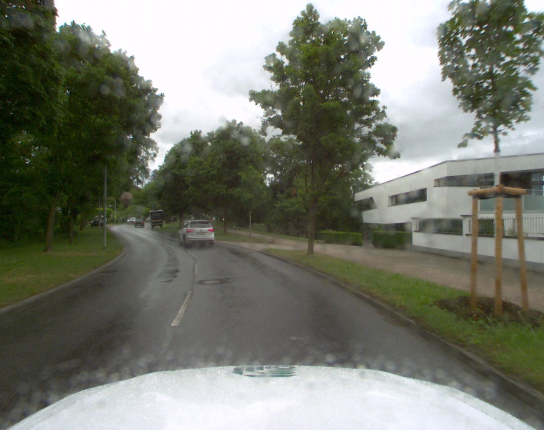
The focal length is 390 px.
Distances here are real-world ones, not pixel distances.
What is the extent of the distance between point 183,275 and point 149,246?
1413cm

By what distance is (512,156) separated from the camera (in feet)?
95.0

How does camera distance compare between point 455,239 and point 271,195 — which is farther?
point 271,195

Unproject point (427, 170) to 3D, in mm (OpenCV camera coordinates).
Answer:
(13022, -3682, 33072)

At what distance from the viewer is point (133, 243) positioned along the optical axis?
91.6ft

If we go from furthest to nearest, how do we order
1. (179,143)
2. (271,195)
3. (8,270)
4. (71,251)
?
(271,195) > (179,143) > (71,251) > (8,270)

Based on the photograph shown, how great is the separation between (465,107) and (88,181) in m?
24.4

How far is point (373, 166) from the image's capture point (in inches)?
621

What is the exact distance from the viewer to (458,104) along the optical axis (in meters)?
5.74

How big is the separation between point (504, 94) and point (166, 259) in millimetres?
13599

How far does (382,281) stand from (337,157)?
8.64 m

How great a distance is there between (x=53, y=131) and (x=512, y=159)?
2993 centimetres

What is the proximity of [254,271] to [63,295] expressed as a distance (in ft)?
16.8

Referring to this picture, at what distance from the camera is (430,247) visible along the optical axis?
64.3 feet

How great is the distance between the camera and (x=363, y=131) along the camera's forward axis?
16.7 m

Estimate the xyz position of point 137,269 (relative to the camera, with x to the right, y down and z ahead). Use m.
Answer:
(-4.66, 1.84, 13.07)

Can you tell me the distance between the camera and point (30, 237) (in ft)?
90.2

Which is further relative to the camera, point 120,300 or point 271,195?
point 271,195

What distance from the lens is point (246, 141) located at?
35.1 meters

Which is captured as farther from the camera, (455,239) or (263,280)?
(455,239)

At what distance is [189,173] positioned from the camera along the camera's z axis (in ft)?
122

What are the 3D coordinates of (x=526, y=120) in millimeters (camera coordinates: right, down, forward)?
(3464, -1270, 5428)

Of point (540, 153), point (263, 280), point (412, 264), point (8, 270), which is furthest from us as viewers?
point (540, 153)
